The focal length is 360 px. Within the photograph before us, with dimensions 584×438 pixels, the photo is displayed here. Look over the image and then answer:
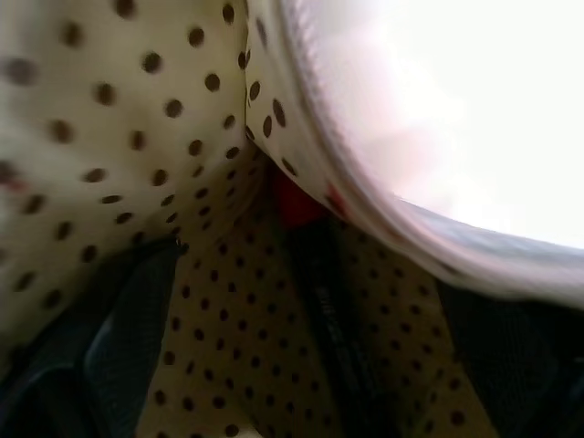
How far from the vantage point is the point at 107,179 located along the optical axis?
0.207 ft

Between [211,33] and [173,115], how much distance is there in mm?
16

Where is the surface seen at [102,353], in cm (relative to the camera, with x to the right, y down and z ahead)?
(-2.5, 1.8, 4.8)

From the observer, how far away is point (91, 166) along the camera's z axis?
60 mm

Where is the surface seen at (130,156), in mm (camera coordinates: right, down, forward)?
(-28, -11, 64)

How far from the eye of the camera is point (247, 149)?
7.1 cm

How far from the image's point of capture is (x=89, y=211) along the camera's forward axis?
0.064 meters

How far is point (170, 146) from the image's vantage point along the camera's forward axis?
0.225 ft

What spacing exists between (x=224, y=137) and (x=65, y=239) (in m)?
0.034

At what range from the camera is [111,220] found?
0.230 ft

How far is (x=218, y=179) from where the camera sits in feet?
0.236

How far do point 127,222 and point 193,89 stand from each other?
27 mm

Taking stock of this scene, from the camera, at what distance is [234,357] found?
3.84 inches

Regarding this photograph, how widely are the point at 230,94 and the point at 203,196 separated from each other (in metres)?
0.020

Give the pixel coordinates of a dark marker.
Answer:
(329,319)
